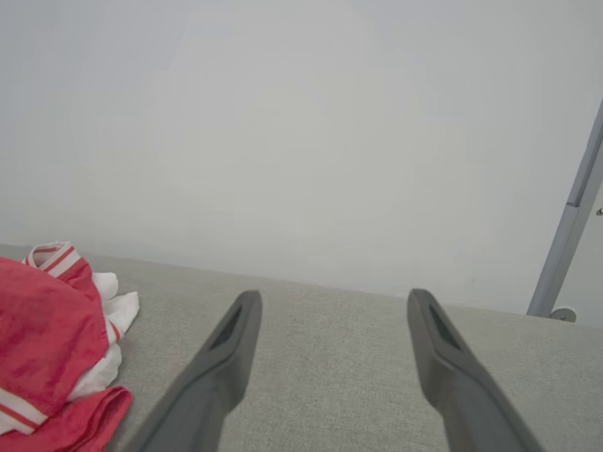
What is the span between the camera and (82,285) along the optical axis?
1.108 ft

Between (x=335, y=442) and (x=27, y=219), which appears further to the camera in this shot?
(x=27, y=219)

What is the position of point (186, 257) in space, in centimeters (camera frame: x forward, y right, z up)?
(66.6, -20.8, -5.8)

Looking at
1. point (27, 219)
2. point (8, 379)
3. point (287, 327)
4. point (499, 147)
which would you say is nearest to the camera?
point (8, 379)

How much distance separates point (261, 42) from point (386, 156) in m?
0.23

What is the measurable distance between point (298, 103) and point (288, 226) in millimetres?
193

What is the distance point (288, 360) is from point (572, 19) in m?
0.51

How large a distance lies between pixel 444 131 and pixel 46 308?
482 millimetres

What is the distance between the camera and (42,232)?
72.4cm

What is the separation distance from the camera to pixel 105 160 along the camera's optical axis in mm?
628

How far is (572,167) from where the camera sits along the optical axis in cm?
46.6

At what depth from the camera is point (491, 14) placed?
428mm

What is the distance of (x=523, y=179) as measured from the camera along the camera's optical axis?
486mm

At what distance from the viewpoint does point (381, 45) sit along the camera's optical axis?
1.541 feet

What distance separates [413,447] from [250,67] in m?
0.49

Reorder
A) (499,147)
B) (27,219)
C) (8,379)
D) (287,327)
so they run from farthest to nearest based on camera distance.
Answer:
1. (27,219)
2. (499,147)
3. (287,327)
4. (8,379)

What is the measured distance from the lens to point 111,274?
14.54 inches

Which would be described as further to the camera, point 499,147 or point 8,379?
point 499,147

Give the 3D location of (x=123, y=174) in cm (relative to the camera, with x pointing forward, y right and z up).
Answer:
(63.0, -30.1, 8.6)

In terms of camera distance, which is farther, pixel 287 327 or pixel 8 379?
pixel 287 327

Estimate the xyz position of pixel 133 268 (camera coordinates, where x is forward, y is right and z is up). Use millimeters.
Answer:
(489, -222, -57)

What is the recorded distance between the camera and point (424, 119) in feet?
1.61

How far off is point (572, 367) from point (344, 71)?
17.18 inches
